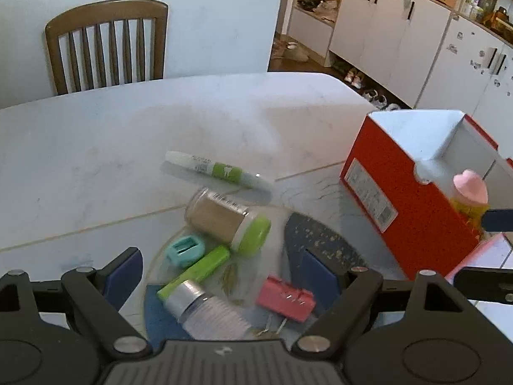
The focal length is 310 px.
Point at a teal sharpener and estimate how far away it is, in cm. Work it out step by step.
Location: (184, 249)
Opposite edges: (169, 262), (202, 239)
Size in pixels = √((202 - 169)² + (262 - 239)²) = 40 px
Real size ≈ 4.0 cm
Distance = focal length × real size / size in pixels = 310 × 4.0 / 40 = 31.0 cm
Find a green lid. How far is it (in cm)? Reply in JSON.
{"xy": [253, 236], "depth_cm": 29.6}
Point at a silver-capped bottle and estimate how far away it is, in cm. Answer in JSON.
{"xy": [205, 311], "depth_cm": 23.6}
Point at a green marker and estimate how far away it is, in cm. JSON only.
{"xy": [194, 271], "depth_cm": 28.5}
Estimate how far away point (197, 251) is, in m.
0.299
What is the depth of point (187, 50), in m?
1.222
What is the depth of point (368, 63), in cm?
217.5
